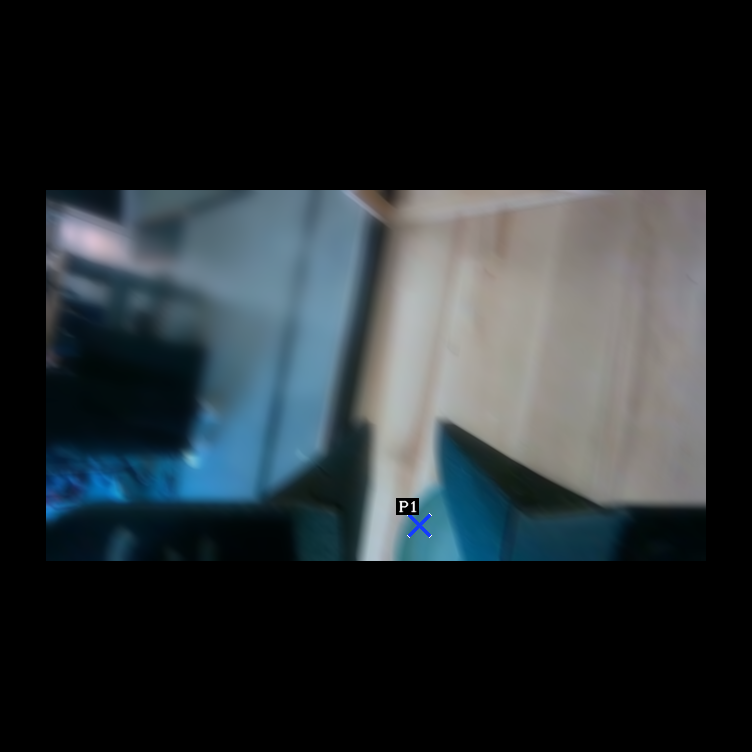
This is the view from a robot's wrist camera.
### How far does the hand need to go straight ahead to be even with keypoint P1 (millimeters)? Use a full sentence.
The fingertips would draw even with keypoint P1 after a forward move of 147 mm.

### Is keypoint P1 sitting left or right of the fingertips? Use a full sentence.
To grasp keypoint P1, the jaws have to slide right.

